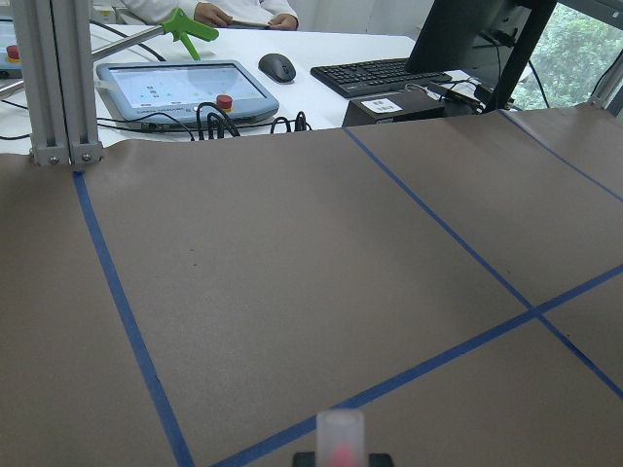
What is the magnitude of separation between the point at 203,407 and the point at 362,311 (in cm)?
17.8

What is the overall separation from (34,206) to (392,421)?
39.4cm

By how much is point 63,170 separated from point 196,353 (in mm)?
276

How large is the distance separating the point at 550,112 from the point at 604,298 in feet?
2.01

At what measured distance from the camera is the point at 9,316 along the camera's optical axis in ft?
1.17

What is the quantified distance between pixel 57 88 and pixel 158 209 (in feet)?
0.50

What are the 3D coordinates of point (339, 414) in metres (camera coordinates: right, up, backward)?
(0.010, -0.068, -0.170)

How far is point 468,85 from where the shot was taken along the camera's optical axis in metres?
1.30

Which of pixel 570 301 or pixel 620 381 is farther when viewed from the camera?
pixel 570 301

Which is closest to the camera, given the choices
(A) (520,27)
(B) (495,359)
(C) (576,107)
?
(B) (495,359)

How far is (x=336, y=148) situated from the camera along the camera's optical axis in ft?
2.22

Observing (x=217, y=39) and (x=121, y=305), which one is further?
(x=217, y=39)

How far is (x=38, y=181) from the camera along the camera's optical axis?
1.559ft

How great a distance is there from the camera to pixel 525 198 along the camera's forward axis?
2.273 feet

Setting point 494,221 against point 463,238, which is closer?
point 463,238

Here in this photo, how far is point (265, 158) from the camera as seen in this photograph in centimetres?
61.1

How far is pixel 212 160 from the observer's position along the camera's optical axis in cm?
57.9

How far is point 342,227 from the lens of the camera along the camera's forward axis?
0.54 metres

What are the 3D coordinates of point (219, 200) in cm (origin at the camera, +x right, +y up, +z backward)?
(-10.6, 4.0, -52.3)

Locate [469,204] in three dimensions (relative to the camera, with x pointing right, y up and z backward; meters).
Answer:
(0.225, 0.044, -0.643)

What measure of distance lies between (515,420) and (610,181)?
2.022 feet

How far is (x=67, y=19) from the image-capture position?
411 mm

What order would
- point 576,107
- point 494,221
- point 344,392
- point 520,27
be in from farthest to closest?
point 576,107 → point 520,27 → point 494,221 → point 344,392
